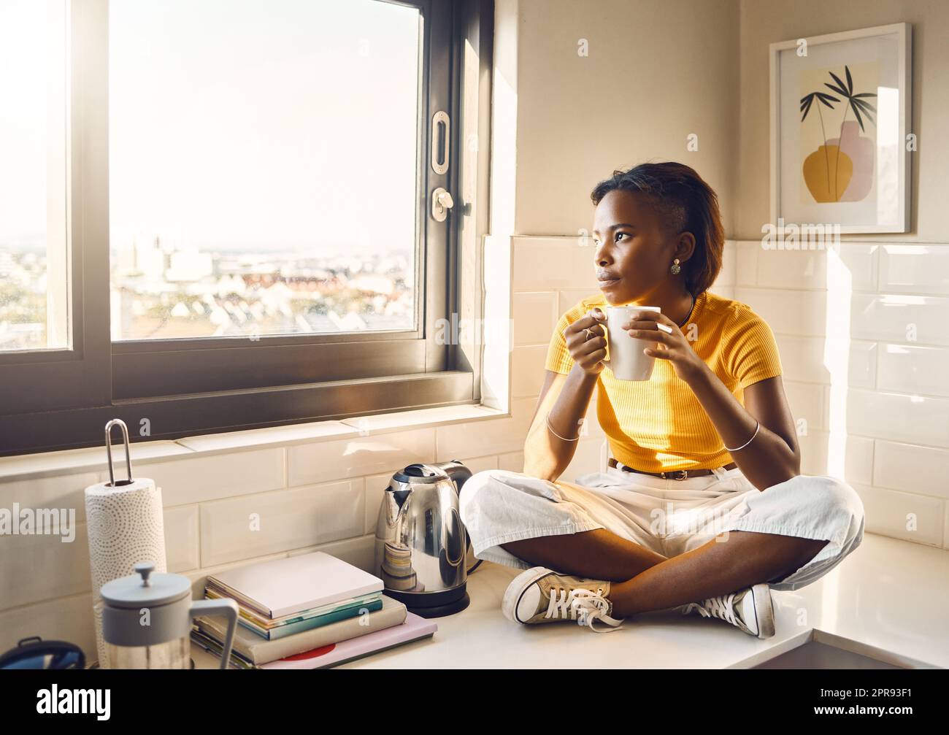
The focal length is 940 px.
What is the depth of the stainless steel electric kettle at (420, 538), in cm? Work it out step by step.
Opposite edges: (418, 463), (430, 618)
True size ≈ 28.2 cm
Size in the image = sqrt((430 - 418)^2 + (618 - 463)^2) = 155 px
Depth = focal length * true size / size in the image = 940 * 28.2 / 155 = 171.0 cm
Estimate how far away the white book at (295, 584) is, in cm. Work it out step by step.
Opposite edges: (207, 577), (383, 586)
True size ≈ 29.8 cm
Size in the image = sqrt((383 - 207)^2 + (586 - 577)^2) = 176 px
Depth = focal length * true size / size in the image = 940 * 29.8 / 176 = 159.2 cm
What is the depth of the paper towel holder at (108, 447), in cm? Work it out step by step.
Opposite edges: (114, 418), (120, 486)
True size ≈ 10.2 cm
Size in the image = sqrt((120 - 114)^2 + (486 - 418)^2) = 68 px
Depth = focal length * true size / size in the image = 940 * 10.2 / 68 = 141.0 cm
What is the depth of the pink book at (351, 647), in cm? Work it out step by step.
Opposite edges: (276, 669), (428, 619)
True size ≈ 26.0 cm
Size in the image = sqrt((428 - 276)^2 + (669 - 619)^2) = 160 px
Depth = focal length * true size / size in the image = 940 * 26.0 / 160 = 152.8 cm
